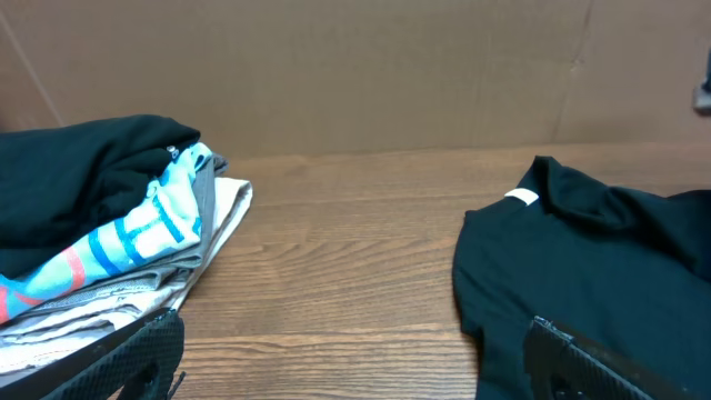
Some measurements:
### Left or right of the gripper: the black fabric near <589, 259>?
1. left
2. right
2. right

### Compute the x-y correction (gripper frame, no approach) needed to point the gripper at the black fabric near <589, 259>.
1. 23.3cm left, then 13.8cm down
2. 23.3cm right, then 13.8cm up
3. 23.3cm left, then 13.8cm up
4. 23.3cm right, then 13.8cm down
4. 23.3cm right, then 13.8cm down

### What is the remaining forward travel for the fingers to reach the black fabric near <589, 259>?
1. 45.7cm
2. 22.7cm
2. 22.7cm

